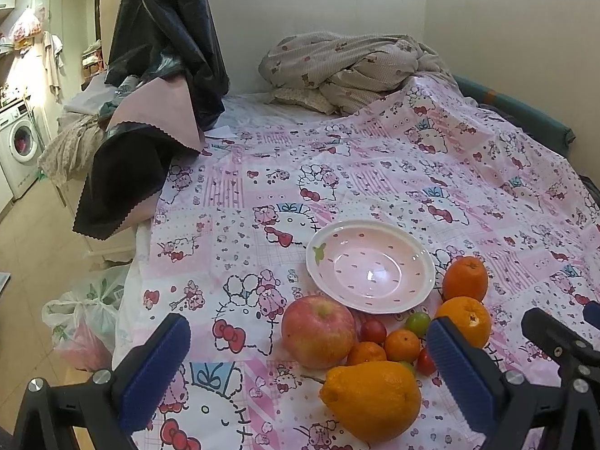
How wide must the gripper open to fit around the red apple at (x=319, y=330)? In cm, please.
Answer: Around 8.2 cm.
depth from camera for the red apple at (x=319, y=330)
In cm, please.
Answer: Around 26.8 cm.
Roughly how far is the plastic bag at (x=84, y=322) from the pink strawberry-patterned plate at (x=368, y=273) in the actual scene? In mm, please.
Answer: Around 722 mm.
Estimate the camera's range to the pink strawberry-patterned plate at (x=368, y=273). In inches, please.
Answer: Around 16.7 in.
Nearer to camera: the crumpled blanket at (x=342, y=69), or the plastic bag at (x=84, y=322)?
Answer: The plastic bag.
